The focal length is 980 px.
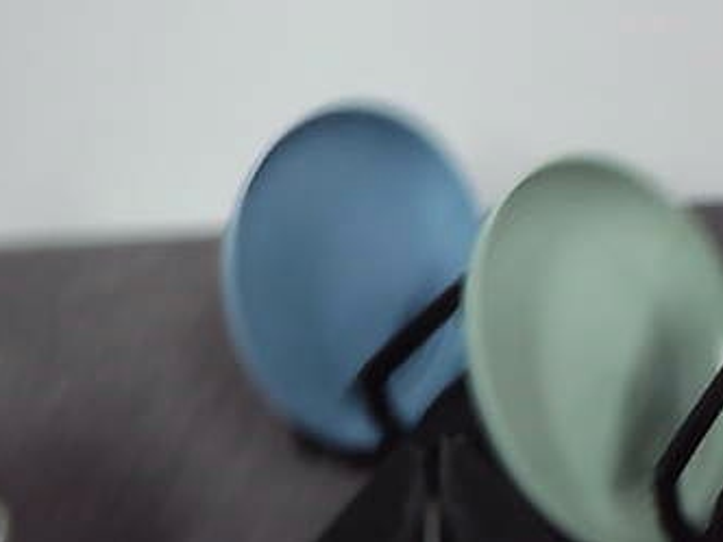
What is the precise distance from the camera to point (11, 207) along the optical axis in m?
0.95

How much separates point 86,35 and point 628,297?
532 millimetres

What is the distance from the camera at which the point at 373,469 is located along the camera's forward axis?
58.6 cm

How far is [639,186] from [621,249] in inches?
1.39

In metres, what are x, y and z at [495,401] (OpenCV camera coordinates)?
(0.058, 0.056, 0.423)

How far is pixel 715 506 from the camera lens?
0.47 meters

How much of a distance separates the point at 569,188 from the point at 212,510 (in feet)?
0.92

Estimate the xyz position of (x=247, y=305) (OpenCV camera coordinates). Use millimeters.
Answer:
(-59, 18, 518)

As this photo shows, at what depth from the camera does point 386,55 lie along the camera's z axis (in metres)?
0.77

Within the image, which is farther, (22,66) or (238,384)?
(22,66)

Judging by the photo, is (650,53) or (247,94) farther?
(247,94)

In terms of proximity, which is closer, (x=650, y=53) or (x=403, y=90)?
(x=650, y=53)

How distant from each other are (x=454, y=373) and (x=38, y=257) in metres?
0.48

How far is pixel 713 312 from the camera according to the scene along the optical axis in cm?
51.8

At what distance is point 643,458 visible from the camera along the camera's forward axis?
49.1 cm

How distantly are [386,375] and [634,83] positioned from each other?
1.077 feet

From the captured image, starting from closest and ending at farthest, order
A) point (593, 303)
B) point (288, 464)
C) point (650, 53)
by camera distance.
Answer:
point (593, 303)
point (288, 464)
point (650, 53)

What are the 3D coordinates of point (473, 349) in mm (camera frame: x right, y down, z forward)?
(48, 34, 422)

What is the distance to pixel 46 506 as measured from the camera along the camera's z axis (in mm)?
624

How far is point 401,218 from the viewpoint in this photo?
23.82 inches

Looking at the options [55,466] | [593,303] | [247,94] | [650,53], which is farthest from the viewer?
[247,94]

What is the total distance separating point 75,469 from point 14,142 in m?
0.38

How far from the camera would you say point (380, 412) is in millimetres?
552
